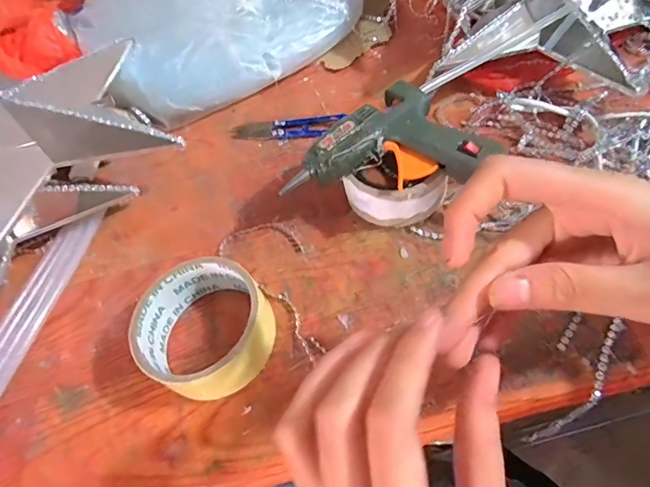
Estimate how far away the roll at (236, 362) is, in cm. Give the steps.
Edges: (128, 332), (276, 332)
True size ~ 10.3 cm
Size in pixels = 276 - 128 = 148 px
Focal length ~ 430 px
Depth = focal length * true size / size in pixels = 430 * 10.3 / 148 = 29.9 cm
